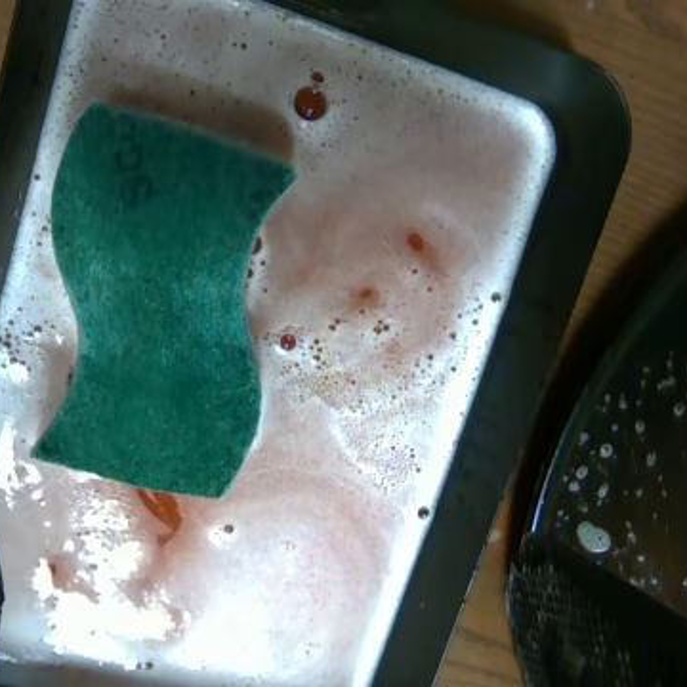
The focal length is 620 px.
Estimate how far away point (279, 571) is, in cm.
24.4
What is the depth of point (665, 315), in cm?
24.4
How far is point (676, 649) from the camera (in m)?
0.061
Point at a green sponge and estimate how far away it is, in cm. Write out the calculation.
Location: (165, 193)
Endpoints: (129, 484), (181, 127)
Span in pixels = √((181 - 129)² + (484 - 127)²) = 361 px
Actual span ≈ 12.4 cm
Depth = focal length · actual span / span in pixels = 620 · 12.4 / 361 = 21.3 cm
